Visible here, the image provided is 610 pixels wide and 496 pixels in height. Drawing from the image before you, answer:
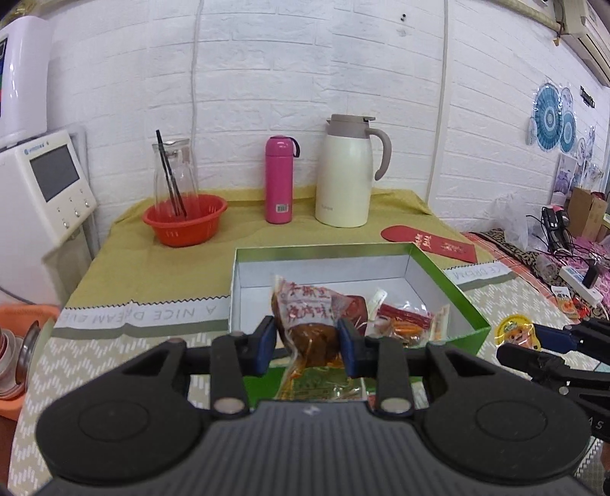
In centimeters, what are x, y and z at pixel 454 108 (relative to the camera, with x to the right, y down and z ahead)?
(42.6, -44.1, 70.7)

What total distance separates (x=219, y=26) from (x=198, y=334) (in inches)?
24.94

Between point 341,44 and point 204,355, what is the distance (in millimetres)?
726

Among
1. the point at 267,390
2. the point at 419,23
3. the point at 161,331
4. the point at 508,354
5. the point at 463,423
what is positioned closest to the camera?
the point at 463,423

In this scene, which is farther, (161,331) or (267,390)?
(161,331)

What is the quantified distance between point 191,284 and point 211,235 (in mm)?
163

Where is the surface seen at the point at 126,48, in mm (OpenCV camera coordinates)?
(-431, -471, 411)

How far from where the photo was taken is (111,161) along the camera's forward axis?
0.531 metres

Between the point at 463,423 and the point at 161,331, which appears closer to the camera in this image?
the point at 463,423

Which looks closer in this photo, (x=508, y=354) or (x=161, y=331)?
(x=508, y=354)

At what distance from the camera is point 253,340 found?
0.362 ft

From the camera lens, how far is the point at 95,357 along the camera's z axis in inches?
10.30

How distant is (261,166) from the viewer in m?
0.661

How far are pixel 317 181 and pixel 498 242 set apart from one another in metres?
0.662

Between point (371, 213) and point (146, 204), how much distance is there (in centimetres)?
58.4

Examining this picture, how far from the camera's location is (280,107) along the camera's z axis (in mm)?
601

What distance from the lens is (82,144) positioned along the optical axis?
1.553ft

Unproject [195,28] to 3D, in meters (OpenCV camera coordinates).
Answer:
(-0.270, -0.509, 0.445)

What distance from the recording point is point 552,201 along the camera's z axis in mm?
1055

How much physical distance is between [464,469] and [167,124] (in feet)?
2.331

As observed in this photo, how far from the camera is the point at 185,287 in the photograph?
0.413 meters

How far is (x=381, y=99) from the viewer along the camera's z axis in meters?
0.651

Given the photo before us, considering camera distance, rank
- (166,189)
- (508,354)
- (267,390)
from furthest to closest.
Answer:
(166,189) > (267,390) > (508,354)
